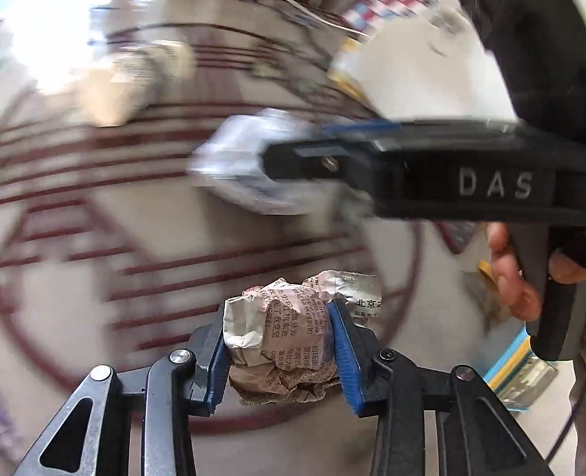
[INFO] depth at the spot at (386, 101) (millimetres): 291
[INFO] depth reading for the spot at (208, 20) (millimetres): 271
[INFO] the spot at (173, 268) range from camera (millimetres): 155
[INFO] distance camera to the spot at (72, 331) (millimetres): 113
